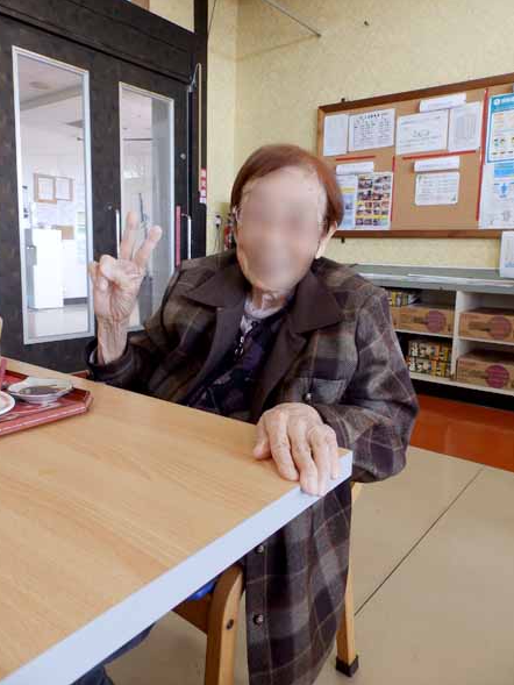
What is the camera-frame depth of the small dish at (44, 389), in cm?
72.5
